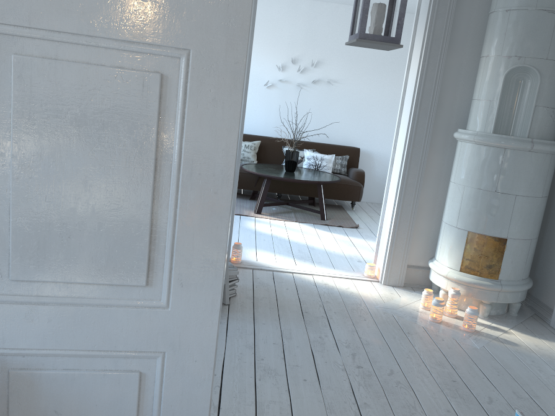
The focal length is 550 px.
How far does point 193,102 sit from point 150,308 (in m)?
0.50

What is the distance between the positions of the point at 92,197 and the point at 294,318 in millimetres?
2593

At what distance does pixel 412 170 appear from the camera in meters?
4.42

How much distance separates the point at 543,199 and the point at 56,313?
3.66m

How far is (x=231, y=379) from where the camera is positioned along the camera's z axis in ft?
9.06

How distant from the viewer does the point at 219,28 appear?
1.20 metres

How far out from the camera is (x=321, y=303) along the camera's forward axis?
3986 millimetres

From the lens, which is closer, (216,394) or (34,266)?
(34,266)

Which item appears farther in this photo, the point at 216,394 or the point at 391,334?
the point at 391,334

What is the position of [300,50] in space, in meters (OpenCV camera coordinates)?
(0.33, -2.29, 8.09)

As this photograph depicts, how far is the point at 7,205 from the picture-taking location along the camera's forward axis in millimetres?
1200

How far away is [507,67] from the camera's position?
3861mm

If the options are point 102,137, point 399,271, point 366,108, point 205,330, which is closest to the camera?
point 102,137

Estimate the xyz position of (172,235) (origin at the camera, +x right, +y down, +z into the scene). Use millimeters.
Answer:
(-247, 64, 1283)

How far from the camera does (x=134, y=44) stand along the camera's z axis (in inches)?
46.4

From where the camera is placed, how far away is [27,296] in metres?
1.25

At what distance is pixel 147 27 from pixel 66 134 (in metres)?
0.29

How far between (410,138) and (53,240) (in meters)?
3.55

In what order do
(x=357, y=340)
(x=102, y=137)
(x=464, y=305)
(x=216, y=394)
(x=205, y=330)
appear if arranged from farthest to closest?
(x=464, y=305) → (x=357, y=340) → (x=216, y=394) → (x=205, y=330) → (x=102, y=137)

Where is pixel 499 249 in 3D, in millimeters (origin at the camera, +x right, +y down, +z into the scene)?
(1600, 301, 3981)

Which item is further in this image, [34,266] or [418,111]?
[418,111]

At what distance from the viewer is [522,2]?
3776mm

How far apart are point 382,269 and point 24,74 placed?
383 centimetres
